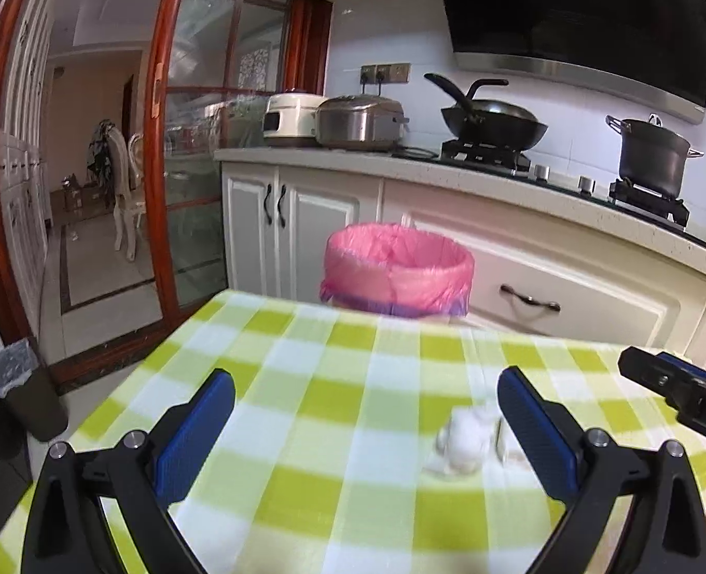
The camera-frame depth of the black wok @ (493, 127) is 65 centimeters.
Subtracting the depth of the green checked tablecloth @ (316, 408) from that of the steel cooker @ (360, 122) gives 66 centimeters.
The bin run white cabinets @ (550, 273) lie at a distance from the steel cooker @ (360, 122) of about 75 centimeters.
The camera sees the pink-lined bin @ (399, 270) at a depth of 42 centimeters.
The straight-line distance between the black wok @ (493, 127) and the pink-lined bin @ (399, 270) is 50 centimeters.
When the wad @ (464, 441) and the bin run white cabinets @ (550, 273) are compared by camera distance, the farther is the bin run white cabinets.
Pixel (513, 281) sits 56 centimeters from the camera.
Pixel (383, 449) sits 25 centimeters from the camera.
